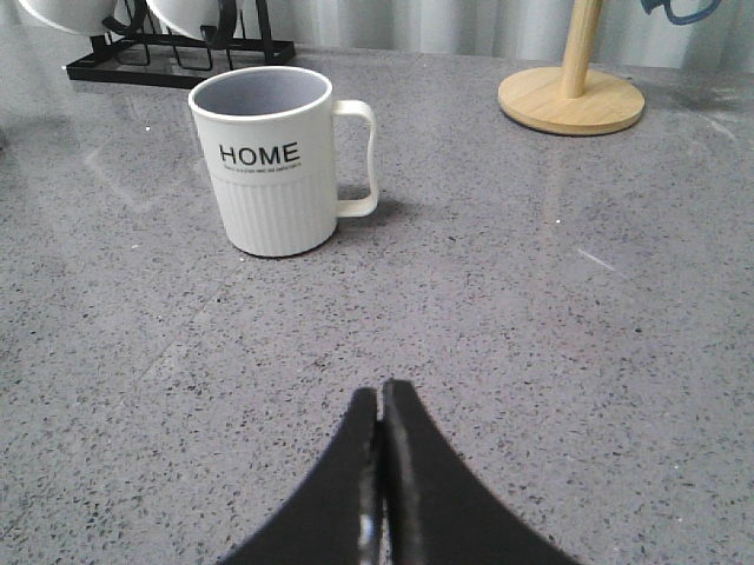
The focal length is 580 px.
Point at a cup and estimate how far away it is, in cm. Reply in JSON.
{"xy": [263, 118], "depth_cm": 28.8}
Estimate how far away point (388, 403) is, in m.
0.103
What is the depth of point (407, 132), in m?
0.496
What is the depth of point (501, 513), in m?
0.070
